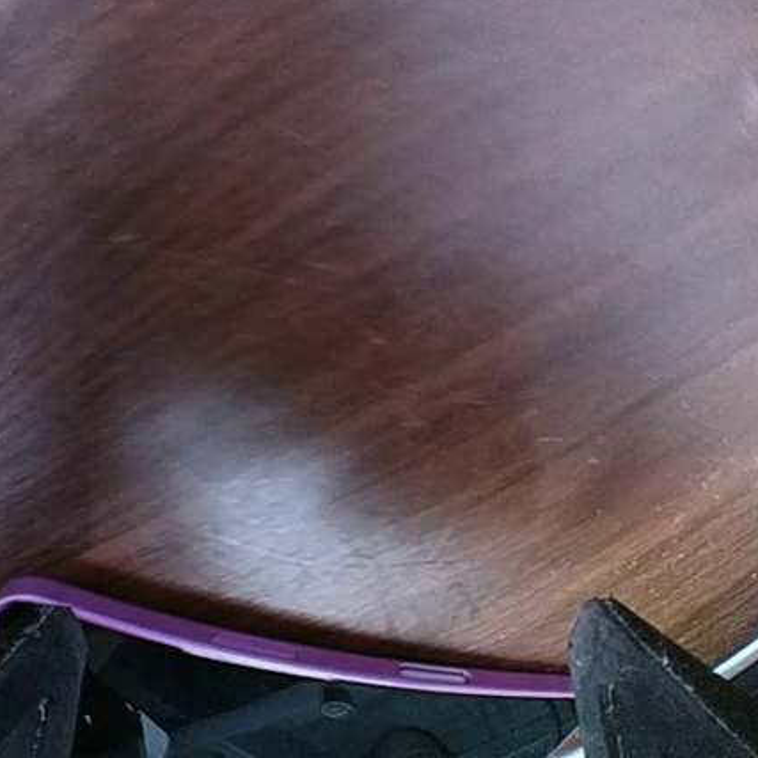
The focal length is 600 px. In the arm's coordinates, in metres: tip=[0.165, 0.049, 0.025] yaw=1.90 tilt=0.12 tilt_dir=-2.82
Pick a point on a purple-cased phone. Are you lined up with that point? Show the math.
Purple-cased phone: at (213, 643)
Going straight down, the gripper lands at: (324, 573)
Gap right in the image ~ -0.023 m
Gap up in the image ~ -0.015 m
Image right, in the arm's axes = (cos(yaw), sin(yaw)) = (cos(1.90), sin(1.90)) = (-0.323, 0.946)
Image up, in the arm's axes = (-sin(yaw), cos(yaw)) = (-0.946, -0.323)
Move = gap right * image right + gap up * image up = -0.023 * (-0.323, 0.946) + (-0.015) * (-0.946, -0.323) = (0.022, -0.017) m
Target = tip + move = (0.165, 0.049) + (0.022, -0.017) = (0.187, 0.032) m
Length of the move = sqrt(0.022**2 + (-0.017)**2) = 0.028 m
Lined up (within 0.02 m)? 0.028 >= 0.02, so no
